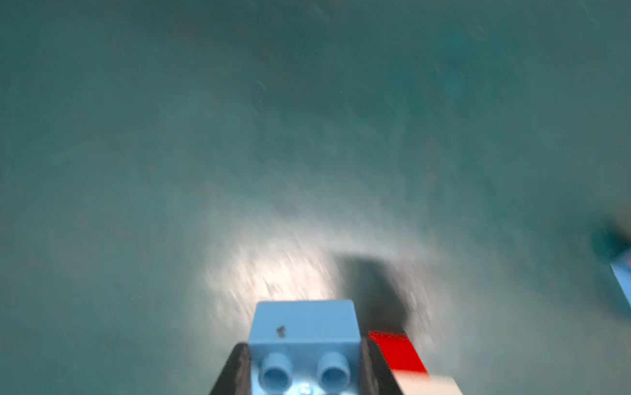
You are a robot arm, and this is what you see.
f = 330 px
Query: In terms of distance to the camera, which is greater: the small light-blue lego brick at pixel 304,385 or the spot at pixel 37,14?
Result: The spot at pixel 37,14, by depth.
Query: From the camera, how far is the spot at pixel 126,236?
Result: About 21.7 centimeters from the camera.
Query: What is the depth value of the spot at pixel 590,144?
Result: Looks like 23.3 centimeters.
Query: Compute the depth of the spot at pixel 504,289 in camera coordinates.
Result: Approximately 25.4 centimeters.
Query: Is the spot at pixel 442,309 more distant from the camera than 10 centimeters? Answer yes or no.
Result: yes
